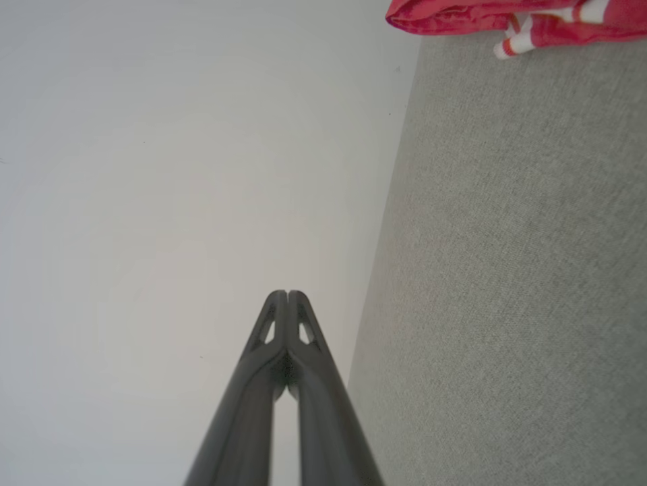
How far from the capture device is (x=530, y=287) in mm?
170

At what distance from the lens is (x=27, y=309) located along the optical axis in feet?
1.840

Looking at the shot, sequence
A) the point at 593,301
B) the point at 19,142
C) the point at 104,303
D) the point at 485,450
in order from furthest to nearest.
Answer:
the point at 104,303, the point at 19,142, the point at 485,450, the point at 593,301

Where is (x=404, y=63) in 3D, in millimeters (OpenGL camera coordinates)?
(125, 276, -525)

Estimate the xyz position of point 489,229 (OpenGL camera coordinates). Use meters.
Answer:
(0.094, 0.008, -0.200)

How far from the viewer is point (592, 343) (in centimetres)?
13.9

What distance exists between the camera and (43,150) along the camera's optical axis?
0.458 metres

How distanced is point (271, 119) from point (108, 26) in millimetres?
261

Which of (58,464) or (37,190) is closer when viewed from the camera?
(37,190)

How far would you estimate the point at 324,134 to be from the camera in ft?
1.832

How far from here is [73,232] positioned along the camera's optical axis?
52.4 centimetres

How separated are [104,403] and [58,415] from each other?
0.361ft

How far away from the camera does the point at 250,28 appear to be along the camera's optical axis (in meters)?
0.464

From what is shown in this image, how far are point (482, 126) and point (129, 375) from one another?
2.583 feet

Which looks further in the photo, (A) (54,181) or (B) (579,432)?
(A) (54,181)

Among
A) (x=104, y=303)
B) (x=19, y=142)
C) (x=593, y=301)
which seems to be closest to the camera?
(x=593, y=301)

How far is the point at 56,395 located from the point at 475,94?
0.919m

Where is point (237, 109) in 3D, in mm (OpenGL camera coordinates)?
(-134, 211, -511)

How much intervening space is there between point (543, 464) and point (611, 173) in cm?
13.2

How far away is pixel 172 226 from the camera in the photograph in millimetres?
559

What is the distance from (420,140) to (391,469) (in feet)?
1.096

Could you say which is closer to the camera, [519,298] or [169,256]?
[519,298]

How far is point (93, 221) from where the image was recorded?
20.67 inches
